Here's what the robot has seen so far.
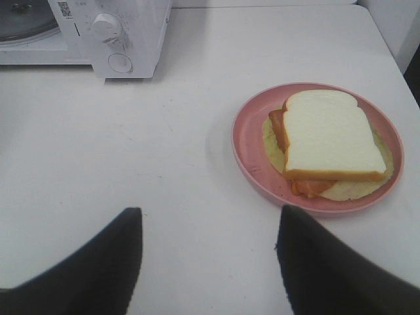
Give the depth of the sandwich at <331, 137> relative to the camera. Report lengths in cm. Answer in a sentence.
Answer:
In camera coordinates, the sandwich at <331, 137> has a depth of 38.3 centimeters.
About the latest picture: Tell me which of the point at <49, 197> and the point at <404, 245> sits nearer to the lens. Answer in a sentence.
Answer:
Of the point at <49, 197> and the point at <404, 245>, nearest the camera position is the point at <404, 245>.
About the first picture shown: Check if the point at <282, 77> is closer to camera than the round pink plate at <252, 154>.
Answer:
no
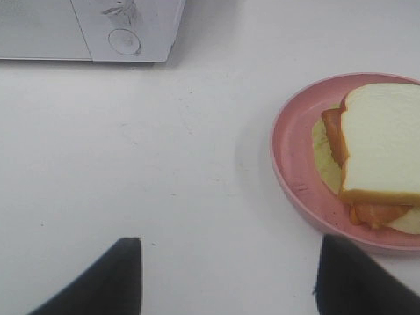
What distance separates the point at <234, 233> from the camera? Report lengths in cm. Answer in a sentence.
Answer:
The depth at the point at <234, 233> is 39.5 centimeters.
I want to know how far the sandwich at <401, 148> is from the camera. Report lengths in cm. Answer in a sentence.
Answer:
The distance between the lens and the sandwich at <401, 148> is 37.3 centimeters.
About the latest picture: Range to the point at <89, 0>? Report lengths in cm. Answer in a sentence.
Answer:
Relative to the camera, the point at <89, 0> sits at a depth of 47.5 centimeters.
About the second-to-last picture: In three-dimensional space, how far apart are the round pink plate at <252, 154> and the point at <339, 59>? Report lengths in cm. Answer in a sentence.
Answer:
A straight line from the round pink plate at <252, 154> to the point at <339, 59> would be 27.2 centimeters long.
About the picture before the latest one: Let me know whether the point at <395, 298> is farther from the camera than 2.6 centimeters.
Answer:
yes
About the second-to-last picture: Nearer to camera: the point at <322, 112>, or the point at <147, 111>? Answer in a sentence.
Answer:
From the camera's viewpoint, the closer of the point at <322, 112> and the point at <147, 111> is the point at <322, 112>.
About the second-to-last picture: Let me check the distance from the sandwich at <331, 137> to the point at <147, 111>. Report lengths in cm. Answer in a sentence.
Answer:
The point at <147, 111> lies at a distance from the sandwich at <331, 137> of about 27.0 centimeters.
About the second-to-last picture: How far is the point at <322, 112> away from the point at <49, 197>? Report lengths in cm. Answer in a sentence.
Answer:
The segment joining the point at <322, 112> and the point at <49, 197> has a length of 35.6 centimeters.
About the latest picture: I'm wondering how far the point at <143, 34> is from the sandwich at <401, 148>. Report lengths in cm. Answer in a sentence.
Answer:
The direct distance between the sandwich at <401, 148> and the point at <143, 34> works out to 30.2 centimeters.
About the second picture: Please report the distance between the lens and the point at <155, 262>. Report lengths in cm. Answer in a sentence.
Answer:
The range from the camera to the point at <155, 262> is 38.3 centimeters.
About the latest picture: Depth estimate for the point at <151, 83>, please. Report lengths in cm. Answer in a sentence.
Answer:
The depth at the point at <151, 83> is 53.5 centimeters.
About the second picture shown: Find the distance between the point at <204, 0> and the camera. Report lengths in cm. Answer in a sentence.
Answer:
The depth of the point at <204, 0> is 64.4 centimeters.
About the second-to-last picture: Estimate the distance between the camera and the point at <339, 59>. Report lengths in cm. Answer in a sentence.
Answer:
From the lens, the point at <339, 59> is about 57.0 centimeters away.
